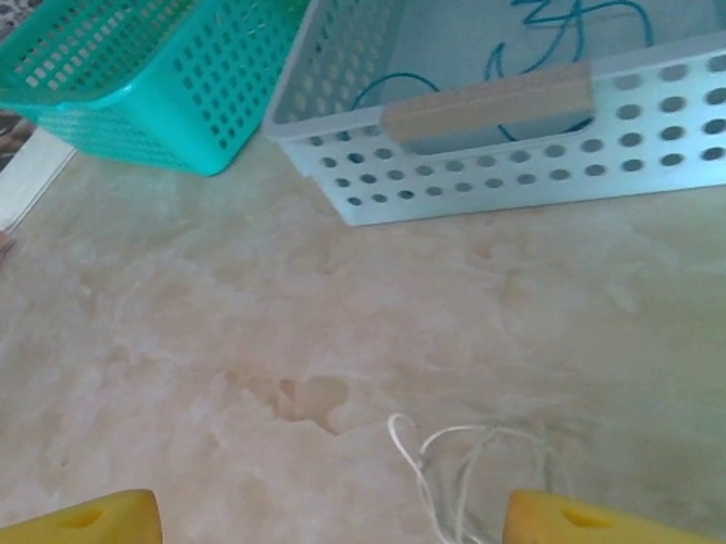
camera depth of point x=294, y=291 (m) = 0.325
camera depth of point x=667, y=462 (m) = 0.205
camera depth of point x=403, y=64 (m) = 0.407
camera depth of point x=134, y=447 (m) = 0.301
